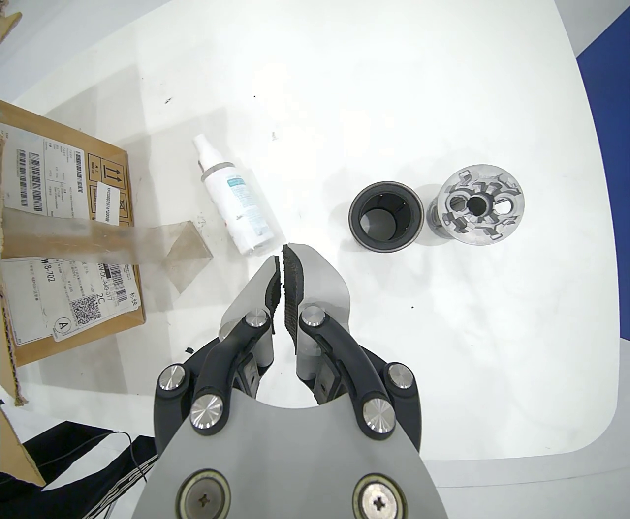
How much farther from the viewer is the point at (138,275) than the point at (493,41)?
10.1 cm
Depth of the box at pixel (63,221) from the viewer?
22.4 cm
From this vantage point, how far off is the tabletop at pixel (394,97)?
22.7 cm
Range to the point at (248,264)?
26.8 cm
